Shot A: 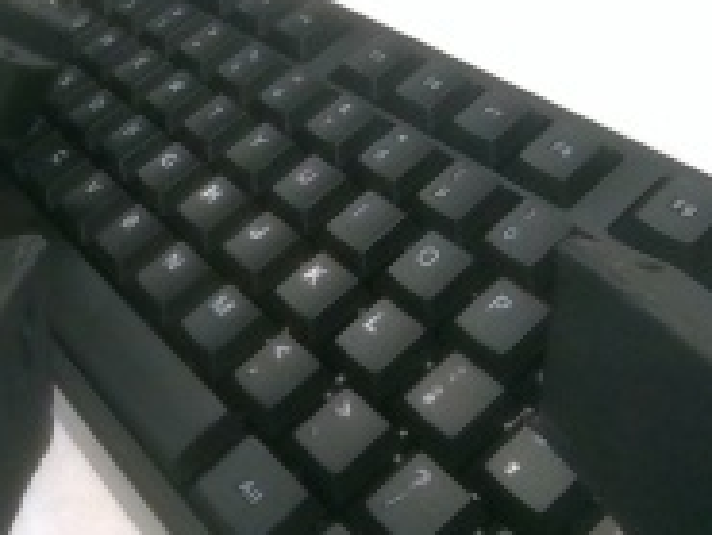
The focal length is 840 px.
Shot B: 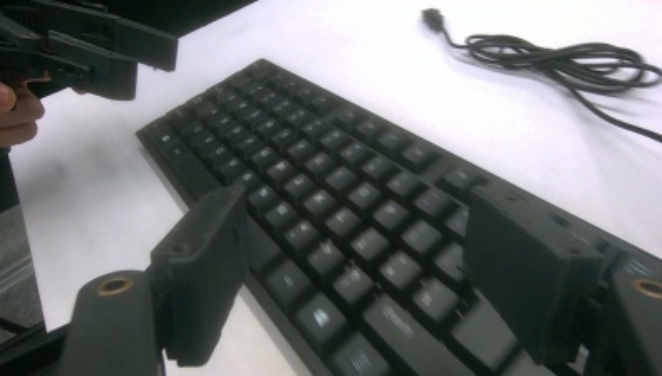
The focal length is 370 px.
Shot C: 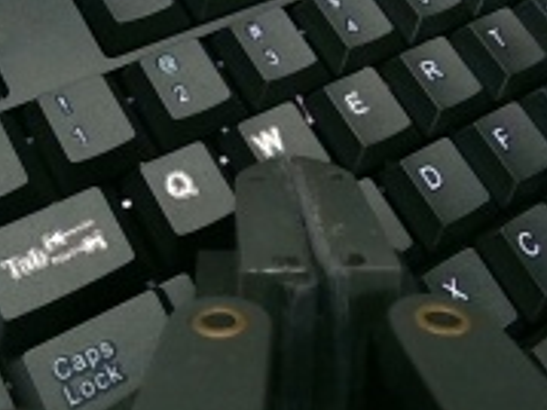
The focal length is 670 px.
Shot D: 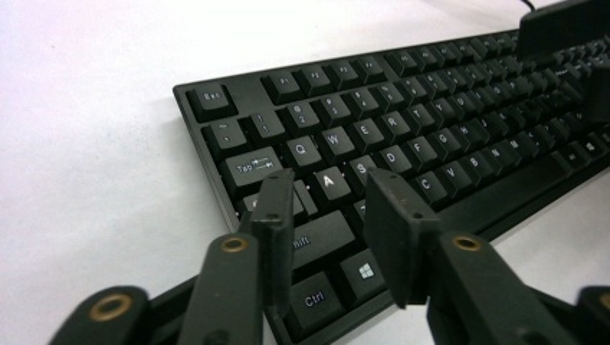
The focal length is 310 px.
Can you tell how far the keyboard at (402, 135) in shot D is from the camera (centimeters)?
Roughly 16.3cm from the viewpoint.
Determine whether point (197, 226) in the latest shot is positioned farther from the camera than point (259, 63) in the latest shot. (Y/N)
N
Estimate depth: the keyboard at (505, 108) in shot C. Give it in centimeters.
Somewhere near 13.2cm.
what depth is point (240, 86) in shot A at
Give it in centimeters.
Somewhere near 22.2cm.
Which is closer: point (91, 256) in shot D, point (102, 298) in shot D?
Going with point (102, 298) in shot D.
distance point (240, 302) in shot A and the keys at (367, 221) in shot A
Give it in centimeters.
The distance is about 3.3cm.
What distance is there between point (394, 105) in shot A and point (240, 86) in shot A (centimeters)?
Around 4.2cm, point to point.
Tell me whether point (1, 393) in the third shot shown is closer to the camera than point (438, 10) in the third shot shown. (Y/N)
Y
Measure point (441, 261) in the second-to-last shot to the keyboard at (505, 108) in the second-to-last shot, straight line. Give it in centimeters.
About 3.5cm, straight-line.
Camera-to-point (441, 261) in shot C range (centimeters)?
The camera is 12.1cm from point (441, 261) in shot C.
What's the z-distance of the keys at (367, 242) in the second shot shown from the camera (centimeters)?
That's 16.9cm.
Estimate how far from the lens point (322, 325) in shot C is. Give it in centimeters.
Roughly 7.7cm.
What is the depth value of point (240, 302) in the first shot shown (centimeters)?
Its depth is about 17.8cm.
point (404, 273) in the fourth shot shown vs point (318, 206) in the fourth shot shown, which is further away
Point (318, 206) in the fourth shot shown is further away.
